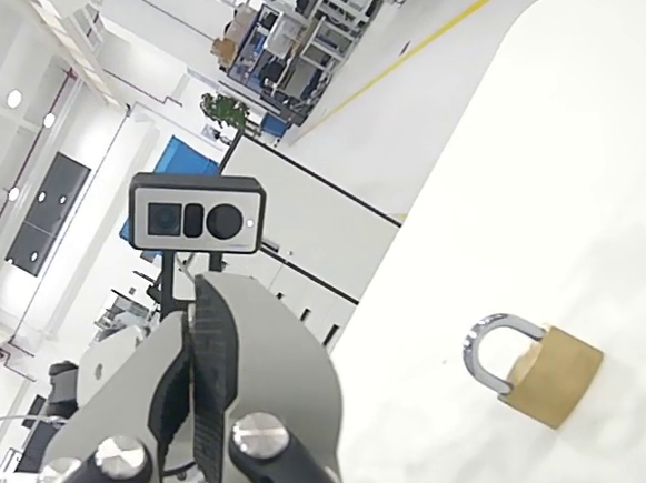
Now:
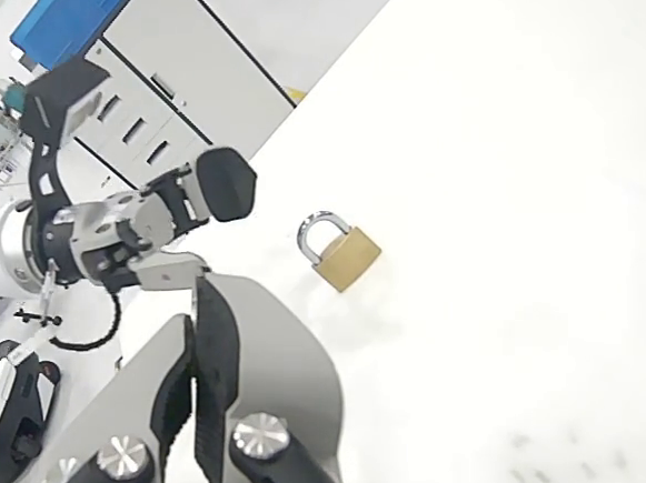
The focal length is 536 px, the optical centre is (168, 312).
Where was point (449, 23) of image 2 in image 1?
[576, 63]
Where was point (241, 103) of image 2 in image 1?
[348, 238]
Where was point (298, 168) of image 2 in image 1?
[436, 277]
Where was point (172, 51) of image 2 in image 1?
[275, 209]
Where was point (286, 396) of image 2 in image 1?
moved
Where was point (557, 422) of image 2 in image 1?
out of view
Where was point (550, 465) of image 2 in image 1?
out of view
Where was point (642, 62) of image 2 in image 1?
out of view
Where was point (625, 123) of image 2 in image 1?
out of view
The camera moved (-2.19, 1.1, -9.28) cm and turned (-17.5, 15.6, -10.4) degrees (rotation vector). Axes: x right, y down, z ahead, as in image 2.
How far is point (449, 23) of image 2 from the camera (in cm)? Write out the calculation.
Same point in image 1: (576, 63)
Lens distortion: too large to triangulate
Depth by eye ≈ 48.1 cm
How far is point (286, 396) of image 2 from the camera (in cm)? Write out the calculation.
Same point in image 1: it moved, so can't triangulate
Depth by eye ≈ 9.1 cm
